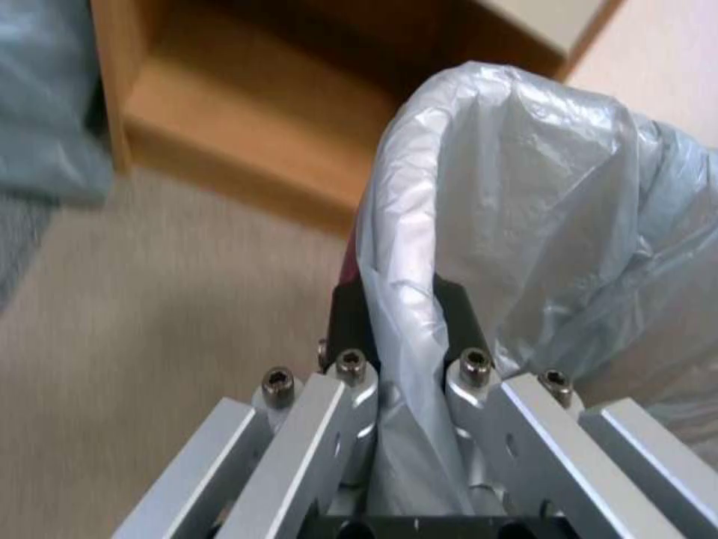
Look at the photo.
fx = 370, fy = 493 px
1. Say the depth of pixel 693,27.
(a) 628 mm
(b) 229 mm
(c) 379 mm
a
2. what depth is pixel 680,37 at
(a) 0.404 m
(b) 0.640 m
b
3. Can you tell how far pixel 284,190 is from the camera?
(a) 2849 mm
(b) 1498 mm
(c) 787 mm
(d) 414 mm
d
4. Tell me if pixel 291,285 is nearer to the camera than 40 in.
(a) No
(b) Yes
b
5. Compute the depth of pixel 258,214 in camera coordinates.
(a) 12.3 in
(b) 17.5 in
b
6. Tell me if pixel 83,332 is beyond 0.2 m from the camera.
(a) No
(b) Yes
b
